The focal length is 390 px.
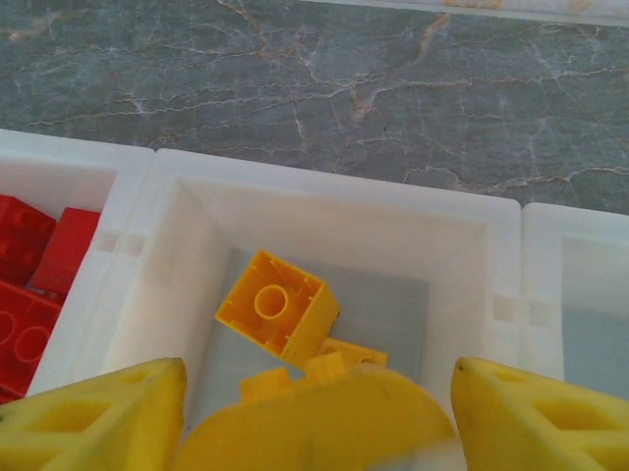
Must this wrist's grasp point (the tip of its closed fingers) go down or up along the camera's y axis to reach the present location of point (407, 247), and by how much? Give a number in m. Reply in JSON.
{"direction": "up", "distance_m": 0.030}

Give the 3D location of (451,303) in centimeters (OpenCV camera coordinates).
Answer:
(4.9, 2.7, 14.2)

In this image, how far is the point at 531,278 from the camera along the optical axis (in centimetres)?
10.8

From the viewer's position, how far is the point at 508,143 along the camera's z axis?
0.709ft

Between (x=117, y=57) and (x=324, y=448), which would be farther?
(x=117, y=57)

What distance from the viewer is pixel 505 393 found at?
0.234 ft

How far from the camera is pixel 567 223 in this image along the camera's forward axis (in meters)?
0.113

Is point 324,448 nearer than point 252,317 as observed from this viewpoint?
Yes

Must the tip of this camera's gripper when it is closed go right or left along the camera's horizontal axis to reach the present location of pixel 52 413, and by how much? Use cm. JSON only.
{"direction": "left", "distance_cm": 4.8}

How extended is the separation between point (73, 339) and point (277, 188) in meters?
0.074

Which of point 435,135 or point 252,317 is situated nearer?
point 252,317

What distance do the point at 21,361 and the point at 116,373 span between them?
0.086m

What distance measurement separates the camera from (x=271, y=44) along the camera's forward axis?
250mm

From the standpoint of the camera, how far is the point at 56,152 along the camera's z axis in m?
0.133

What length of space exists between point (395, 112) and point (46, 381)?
20.5cm

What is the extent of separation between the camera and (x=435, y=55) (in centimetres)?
24.1

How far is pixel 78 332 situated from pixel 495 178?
0.202 meters

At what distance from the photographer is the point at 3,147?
135 millimetres

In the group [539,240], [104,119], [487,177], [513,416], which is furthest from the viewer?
[104,119]

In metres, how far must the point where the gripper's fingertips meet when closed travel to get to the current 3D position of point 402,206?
0.056

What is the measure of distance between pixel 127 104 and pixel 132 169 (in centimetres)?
13.7

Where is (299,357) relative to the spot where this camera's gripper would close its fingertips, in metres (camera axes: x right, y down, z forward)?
(-0.008, 0.013, 0.054)

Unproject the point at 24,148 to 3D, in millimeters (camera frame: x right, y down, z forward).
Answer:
(-104, -30, 135)

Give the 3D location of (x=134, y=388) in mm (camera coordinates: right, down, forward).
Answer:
(-36, 30, 74)

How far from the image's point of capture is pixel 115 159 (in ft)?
0.426

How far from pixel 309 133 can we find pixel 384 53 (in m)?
0.076

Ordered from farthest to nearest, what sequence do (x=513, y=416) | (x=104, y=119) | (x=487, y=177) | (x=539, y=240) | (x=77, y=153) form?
(x=104, y=119) > (x=487, y=177) > (x=77, y=153) > (x=539, y=240) > (x=513, y=416)
